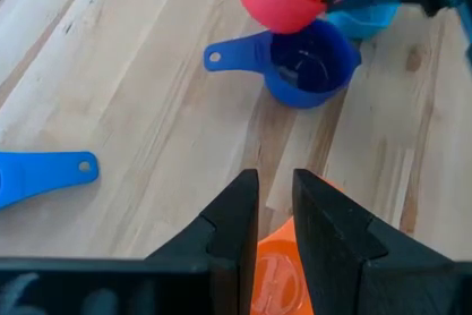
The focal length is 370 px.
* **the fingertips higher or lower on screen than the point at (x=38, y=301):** Higher.
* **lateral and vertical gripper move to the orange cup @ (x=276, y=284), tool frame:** 17 mm to the right, 191 mm down.
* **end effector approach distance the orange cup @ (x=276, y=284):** 160 mm.
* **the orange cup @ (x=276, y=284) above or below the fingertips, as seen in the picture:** Below.
